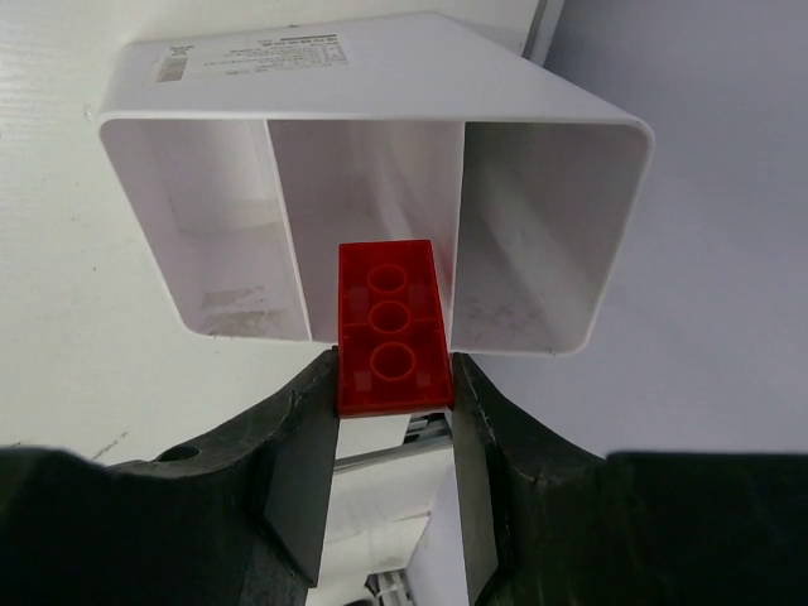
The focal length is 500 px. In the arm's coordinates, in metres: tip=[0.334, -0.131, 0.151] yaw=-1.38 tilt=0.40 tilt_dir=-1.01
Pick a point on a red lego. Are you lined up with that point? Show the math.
Red lego: at (393, 328)
Going straight down, the gripper lands at: (305, 166)
Offset right in the image: about 0.001 m
Offset up in the image: about 0.009 m (measured in the arm's xy plane; from this camera angle, the point appears below the landing spot)
Image right, in the arm's axes = (cos(yaw), sin(yaw)) = (cos(-1.38), sin(-1.38)) = (0.190, -0.982)
Image up, in the arm's axes = (-sin(yaw), cos(yaw)) = (0.982, 0.190)
Move = offset right * image right + offset up * image up = 0.001 * (0.190, -0.982) + 0.009 * (0.982, 0.190) = (0.009, 0.001) m
Target = tip + move = (0.334, -0.131) + (0.009, 0.001) = (0.343, -0.130) m
Length of the move = sqrt(0.009^2 + 0.001^2) = 0.009 m
Lined up (within 0.02 m)? 0.009 < 0.02, so yes
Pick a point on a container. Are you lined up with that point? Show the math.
Container: at (543, 190)
Going straight down, the gripper lands at: (305, 166)
Offset right in the image: about 0.077 m
Offset up in the image: about 0.017 m (measured in the arm's xy plane; from this camera angle, the point appears below the landing spot)
Image right, in the arm's axes = (cos(yaw), sin(yaw)) = (cos(-1.38), sin(-1.38)) = (0.190, -0.982)
Image up, in the arm's axes = (-sin(yaw), cos(yaw)) = (0.982, 0.190)
Move = offset right * image right + offset up * image up = 0.077 * (0.190, -0.982) + 0.017 * (0.982, 0.190) = (0.031, -0.072) m
Target = tip + move = (0.334, -0.131) + (0.031, -0.072) = (0.365, -0.203) m
Length of the move = sqrt(0.031^2 + (-0.072)^2) = 0.078 m
Lined up (within 0.02 m)? 0.078 >= 0.02, so no
